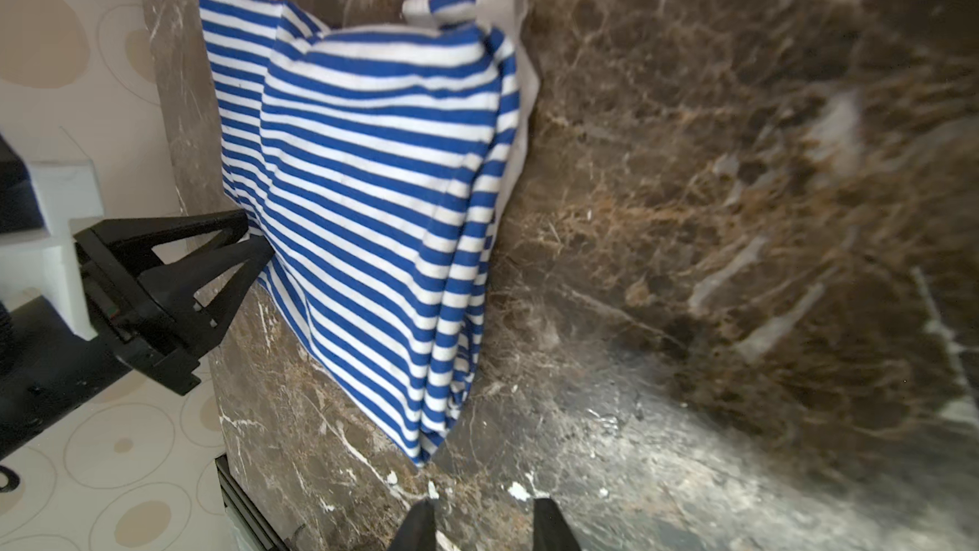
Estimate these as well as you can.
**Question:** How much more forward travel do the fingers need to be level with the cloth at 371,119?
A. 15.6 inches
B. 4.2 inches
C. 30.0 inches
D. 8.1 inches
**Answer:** B

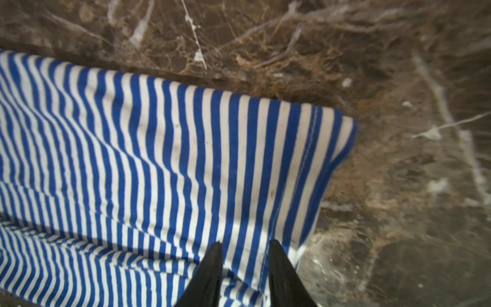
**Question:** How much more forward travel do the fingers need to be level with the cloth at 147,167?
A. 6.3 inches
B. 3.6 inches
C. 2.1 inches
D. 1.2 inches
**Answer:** D

